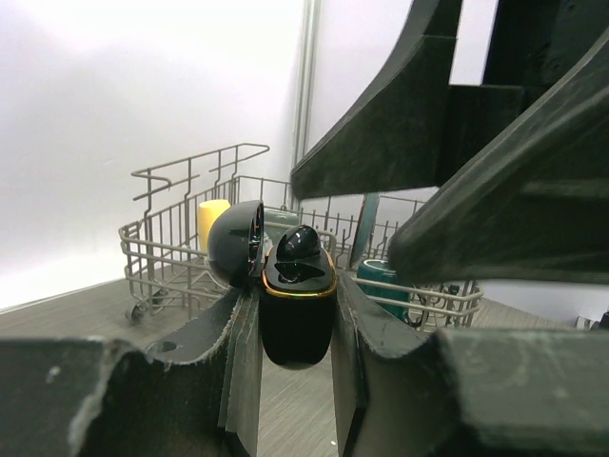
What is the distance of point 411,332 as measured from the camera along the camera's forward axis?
84 millimetres

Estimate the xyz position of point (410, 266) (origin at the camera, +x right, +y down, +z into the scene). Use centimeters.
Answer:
(2.4, 0.8, 8.6)

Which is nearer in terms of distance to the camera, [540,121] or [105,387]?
[105,387]

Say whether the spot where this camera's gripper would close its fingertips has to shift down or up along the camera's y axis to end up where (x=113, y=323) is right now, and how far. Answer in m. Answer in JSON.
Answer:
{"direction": "down", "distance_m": 0.124}

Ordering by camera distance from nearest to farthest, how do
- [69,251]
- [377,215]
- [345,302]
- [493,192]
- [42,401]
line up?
1. [42,401]
2. [493,192]
3. [345,302]
4. [69,251]
5. [377,215]

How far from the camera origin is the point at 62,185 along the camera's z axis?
62.8 centimetres

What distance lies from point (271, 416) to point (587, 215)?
41.2cm

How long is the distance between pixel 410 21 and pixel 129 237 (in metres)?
0.479

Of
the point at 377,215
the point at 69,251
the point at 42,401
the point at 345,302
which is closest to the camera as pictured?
the point at 42,401

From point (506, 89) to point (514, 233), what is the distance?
0.294ft

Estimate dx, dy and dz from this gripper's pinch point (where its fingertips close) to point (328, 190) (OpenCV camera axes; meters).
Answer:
(0.014, -0.035, 0.013)

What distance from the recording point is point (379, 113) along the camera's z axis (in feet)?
0.524

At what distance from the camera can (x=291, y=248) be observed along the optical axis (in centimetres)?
12.5

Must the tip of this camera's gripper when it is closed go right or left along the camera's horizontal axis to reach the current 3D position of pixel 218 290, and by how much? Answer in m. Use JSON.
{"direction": "left", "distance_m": 0.143}

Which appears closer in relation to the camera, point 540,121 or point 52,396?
point 52,396

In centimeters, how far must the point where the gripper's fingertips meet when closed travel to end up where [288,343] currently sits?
4.2

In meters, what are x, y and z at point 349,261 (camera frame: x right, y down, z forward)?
(0.086, 0.059, 0.723)

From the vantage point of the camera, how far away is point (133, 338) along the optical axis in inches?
21.25

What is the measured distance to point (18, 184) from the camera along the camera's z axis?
580 millimetres

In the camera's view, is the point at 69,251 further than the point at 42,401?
Yes

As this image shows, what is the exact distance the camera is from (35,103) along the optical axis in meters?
0.569

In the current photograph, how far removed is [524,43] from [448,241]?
0.116 m

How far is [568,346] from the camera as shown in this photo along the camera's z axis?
33 millimetres

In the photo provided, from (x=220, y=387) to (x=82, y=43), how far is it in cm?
71.3

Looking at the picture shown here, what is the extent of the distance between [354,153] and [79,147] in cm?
63.2

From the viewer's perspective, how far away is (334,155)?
0.519 feet

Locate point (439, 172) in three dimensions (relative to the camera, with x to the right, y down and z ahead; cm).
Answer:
(6.5, -2.8, 18.2)
